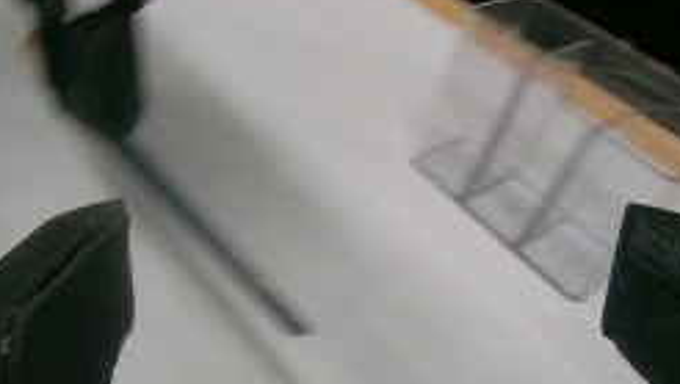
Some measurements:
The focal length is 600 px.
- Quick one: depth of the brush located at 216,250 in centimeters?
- Approx. 28 cm
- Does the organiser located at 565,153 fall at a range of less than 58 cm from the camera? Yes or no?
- Yes
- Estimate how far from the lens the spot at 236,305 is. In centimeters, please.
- Approx. 26 cm
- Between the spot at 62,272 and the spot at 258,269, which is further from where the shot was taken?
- The spot at 258,269
